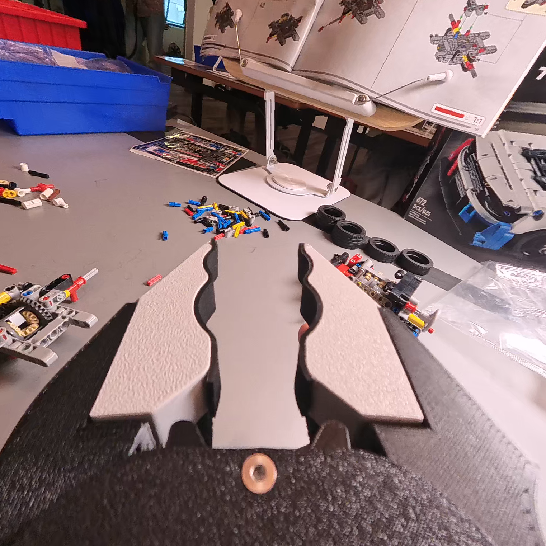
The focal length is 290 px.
What distance is the spot at pixel (130, 382) from the camera at? -> around 67 millimetres
The spot at pixel (390, 85) — depth? -> around 342 millimetres
How far back from the lens is the spot at pixel (501, 408)? -> around 249 millimetres
Find the distance between the spot at pixel (353, 98) and the camera. -> around 351 millimetres
Need the closer of the spot at pixel (464, 133) and the spot at pixel (308, 114) to the camera. -> the spot at pixel (464, 133)
what is distance of the spot at pixel (106, 278) to the camera -> around 256 millimetres
